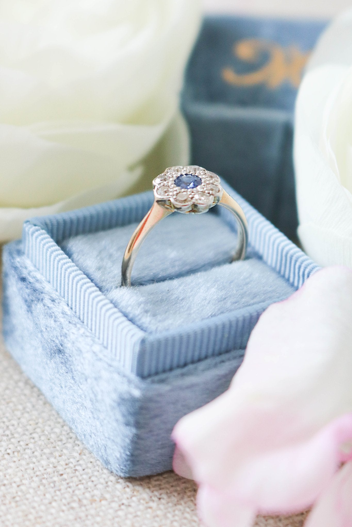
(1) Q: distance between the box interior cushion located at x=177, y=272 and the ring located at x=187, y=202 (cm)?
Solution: Approximately 1.6 cm.
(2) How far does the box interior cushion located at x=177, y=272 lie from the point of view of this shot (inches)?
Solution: Approximately 6.3 in.
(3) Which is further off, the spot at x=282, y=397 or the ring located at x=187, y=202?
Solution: The ring located at x=187, y=202.
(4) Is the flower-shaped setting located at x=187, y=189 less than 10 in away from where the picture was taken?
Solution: Yes.
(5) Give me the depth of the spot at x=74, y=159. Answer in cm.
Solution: Approximately 17.0 cm.
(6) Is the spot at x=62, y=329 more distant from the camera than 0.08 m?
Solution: Yes.
